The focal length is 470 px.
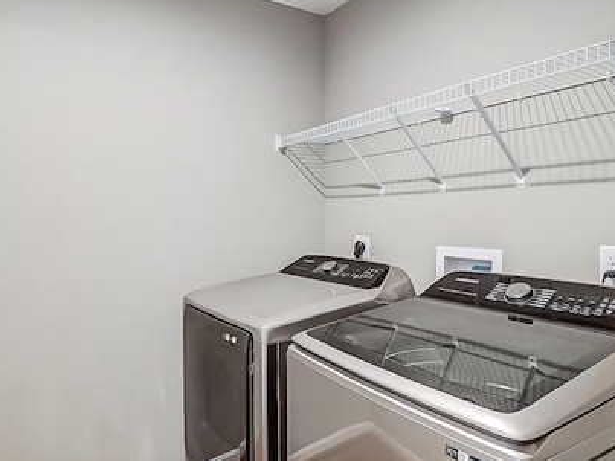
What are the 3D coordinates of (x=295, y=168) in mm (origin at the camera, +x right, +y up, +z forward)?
(-68, 329, 2534)

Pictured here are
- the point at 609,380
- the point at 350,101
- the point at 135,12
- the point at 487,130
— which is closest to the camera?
the point at 609,380

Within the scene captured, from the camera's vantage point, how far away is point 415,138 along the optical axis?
6.77ft

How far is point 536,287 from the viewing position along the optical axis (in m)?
1.33

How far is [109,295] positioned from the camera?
199 centimetres

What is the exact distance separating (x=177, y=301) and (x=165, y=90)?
960mm

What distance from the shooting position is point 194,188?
7.23 ft

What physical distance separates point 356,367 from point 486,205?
36.4 inches

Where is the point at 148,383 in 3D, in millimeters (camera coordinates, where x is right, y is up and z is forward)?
(-713, -687, 2086)

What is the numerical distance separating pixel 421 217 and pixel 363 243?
1.26 ft

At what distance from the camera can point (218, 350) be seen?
1674mm

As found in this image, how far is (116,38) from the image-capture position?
2007 mm

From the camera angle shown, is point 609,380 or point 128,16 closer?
point 609,380

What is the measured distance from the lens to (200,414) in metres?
1.87

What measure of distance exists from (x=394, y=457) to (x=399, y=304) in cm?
59

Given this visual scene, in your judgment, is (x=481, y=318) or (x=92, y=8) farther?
(x=92, y=8)

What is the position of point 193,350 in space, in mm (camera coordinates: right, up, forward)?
(-468, -488, 1906)

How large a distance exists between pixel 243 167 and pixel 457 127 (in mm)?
1023

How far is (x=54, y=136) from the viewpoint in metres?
1.87

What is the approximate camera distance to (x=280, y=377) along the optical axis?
1463 mm

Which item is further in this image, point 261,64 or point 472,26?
point 261,64

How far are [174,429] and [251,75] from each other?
174 cm

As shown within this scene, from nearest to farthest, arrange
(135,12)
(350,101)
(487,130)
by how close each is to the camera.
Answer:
(487,130), (135,12), (350,101)
